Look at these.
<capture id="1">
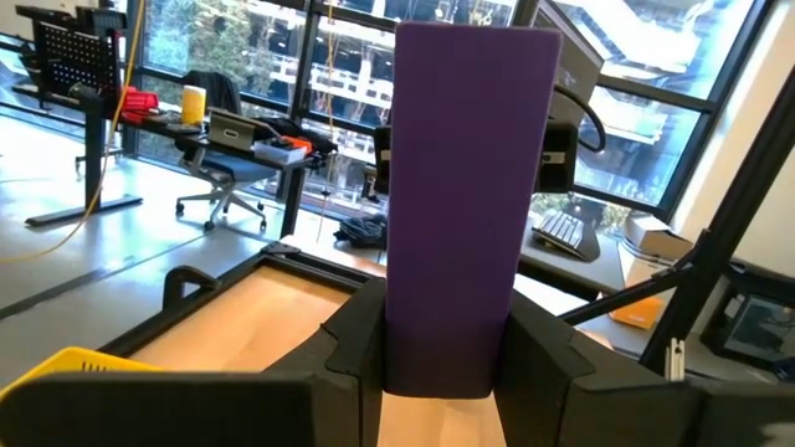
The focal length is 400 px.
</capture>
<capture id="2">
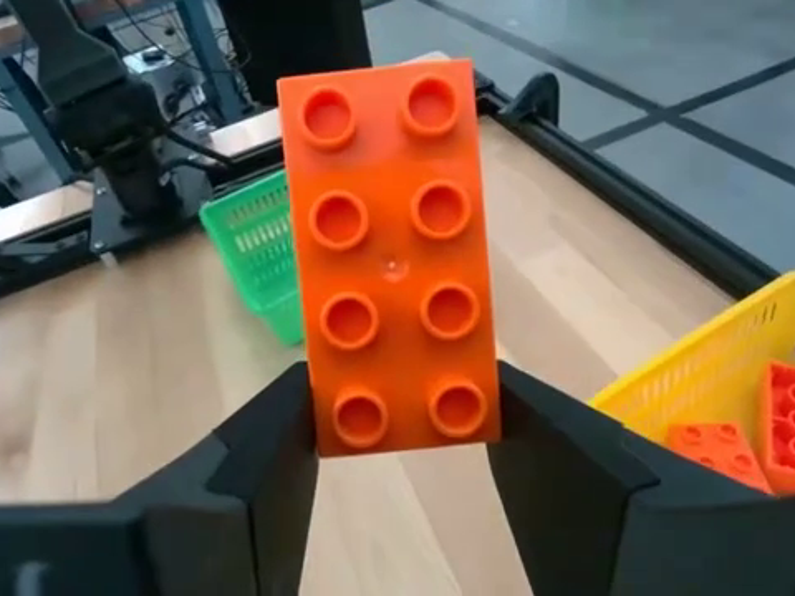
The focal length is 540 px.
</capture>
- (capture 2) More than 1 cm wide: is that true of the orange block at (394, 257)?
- Yes.
